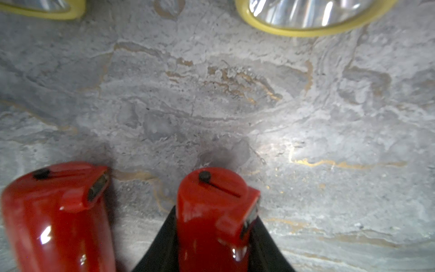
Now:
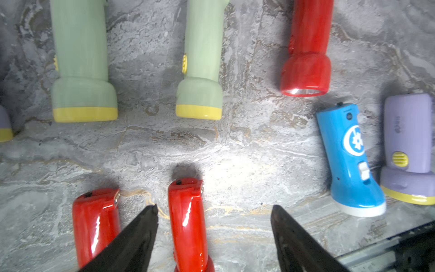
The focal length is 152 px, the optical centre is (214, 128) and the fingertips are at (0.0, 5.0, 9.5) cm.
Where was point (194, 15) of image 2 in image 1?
out of view
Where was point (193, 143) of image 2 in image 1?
[252, 96]
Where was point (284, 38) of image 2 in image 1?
out of view
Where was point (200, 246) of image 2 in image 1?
out of view
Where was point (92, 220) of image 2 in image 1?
[39, 228]
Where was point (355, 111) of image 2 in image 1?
out of view
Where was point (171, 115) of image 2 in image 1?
[212, 22]
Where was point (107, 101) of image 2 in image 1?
out of view
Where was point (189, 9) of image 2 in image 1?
out of view
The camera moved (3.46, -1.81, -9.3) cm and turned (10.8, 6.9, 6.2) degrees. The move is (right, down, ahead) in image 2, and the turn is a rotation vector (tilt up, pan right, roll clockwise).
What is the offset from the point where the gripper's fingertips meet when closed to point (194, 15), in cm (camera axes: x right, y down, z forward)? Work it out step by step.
Match in image 1: out of view, so can't triangulate
Depth ≈ 13.9 cm
Right of the camera ≈ -1.8 cm
Down from the camera ≈ -9.6 cm
From the fingertips = (right, down, depth) - fingertips = (-1.8, -9.6, 13.9) - (0.0, 5.0, 9.5) = (-1.8, -14.6, 4.4) cm
Would closing now pinch that exact spot? no
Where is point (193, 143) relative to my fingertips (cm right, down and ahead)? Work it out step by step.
Match in image 1: (252, 96)
Lens distortion: small
Corrected for the turn = (252, 96) rotated by (-10.8, -6.9, -6.2) degrees = (230, 123)
Disparity in x = 230 - 193 = 37 px
Pixels from centre = 230 - 214 = 16 px
Depth = (focal length * move right - pixels from centre * move ahead) / disparity = (152 * 3.46 - 16 * (-9.3)) / 37 = (525.92 - (-148.8)) / 37 = 674.72 / 37 = 18.2 cm
Right of the camera = (x - centre x) * depth / focal length = (193 - 214) * 18.2 / 152 = -2.5 cm
Down from the camera = (y - centre y) * depth / focal length = (143 - 128) * 18.2 / 152 = 1.8 cm
From the fingertips = (right, down, depth) - fingertips = (-2.5, 1.8, 18.2) - (0.0, 5.0, 9.5) = (-2.5, -3.2, 8.7) cm
Would closing now pinch that exact spot? no
